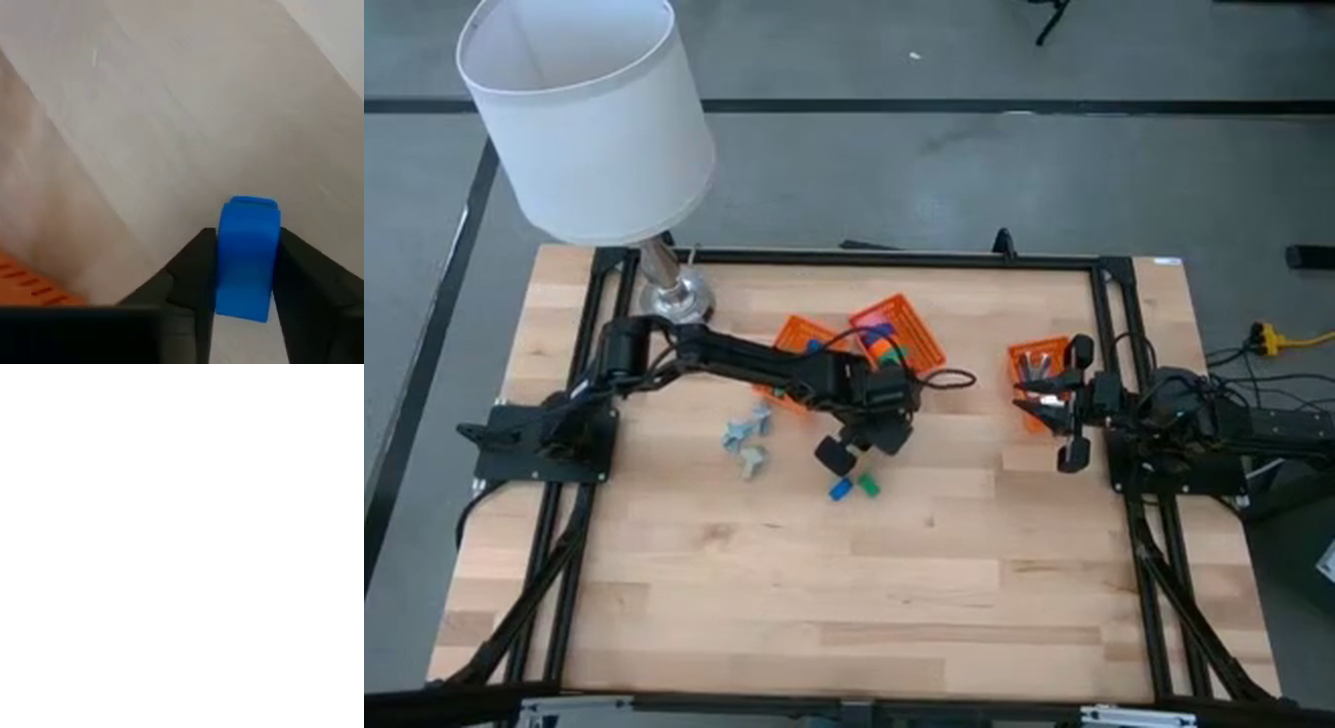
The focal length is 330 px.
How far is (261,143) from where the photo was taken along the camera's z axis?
0.11m

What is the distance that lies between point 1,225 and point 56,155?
4.5 cm

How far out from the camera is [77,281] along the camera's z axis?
5.67 inches

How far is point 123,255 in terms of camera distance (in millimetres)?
135

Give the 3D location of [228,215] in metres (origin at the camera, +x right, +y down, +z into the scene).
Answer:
(0.013, 0.010, 0.091)

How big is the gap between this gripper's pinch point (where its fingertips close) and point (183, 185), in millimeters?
31

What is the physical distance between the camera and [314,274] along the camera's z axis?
0.07 meters

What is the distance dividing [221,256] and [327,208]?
4.2 cm

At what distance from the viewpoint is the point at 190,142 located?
0.12 m

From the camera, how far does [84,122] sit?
0.450 feet

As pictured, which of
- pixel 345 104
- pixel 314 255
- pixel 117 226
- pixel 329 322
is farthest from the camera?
pixel 117 226

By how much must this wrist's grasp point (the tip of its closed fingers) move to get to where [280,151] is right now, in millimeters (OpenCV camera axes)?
(14, -31, 1)

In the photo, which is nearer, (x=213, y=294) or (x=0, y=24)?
(x=213, y=294)

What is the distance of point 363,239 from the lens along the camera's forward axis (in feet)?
0.33

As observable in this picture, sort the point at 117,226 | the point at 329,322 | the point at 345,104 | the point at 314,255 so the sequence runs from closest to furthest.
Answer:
the point at 329,322, the point at 314,255, the point at 345,104, the point at 117,226

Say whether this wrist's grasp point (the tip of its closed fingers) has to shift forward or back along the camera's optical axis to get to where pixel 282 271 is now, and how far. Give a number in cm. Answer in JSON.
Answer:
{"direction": "back", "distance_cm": 2.4}

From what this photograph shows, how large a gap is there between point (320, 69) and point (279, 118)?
20 millimetres

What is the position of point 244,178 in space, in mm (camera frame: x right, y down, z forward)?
(22, -1, 115)

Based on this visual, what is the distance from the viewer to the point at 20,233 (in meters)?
0.15

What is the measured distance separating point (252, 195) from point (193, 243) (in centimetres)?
3.4

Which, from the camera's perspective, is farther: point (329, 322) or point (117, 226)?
point (117, 226)

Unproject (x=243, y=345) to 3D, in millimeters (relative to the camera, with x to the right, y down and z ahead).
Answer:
(23, 61, 119)

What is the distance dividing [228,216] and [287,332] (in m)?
0.03

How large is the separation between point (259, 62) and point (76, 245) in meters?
0.10

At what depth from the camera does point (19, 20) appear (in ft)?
0.48

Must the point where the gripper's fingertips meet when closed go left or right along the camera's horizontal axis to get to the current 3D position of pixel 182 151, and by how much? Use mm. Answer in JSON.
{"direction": "left", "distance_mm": 20}

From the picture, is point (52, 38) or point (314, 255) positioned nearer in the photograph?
point (314, 255)
